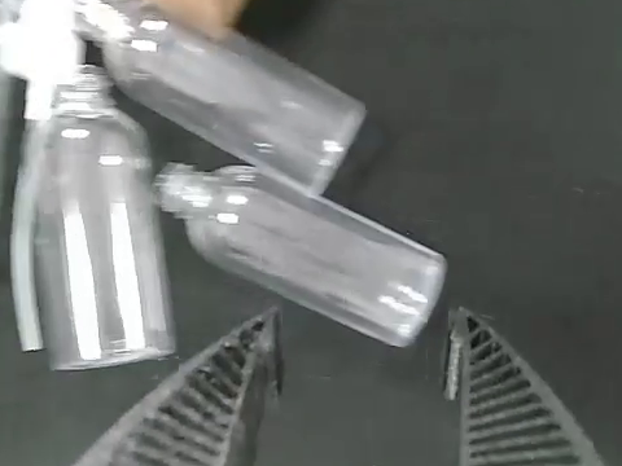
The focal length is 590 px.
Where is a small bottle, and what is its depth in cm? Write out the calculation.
Location: (99, 251)
Endpoints: (73, 83), (113, 364)
Apparent size = √((113 − 73)² + (364 − 83)²) = 284 px
Actual size ≈ 10.8 cm
Distance = focal length × actual size / apparent size = 590 × 10.8 / 284 = 22.4 cm
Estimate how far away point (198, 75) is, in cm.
21.6
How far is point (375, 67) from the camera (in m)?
0.257
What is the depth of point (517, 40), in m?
0.268
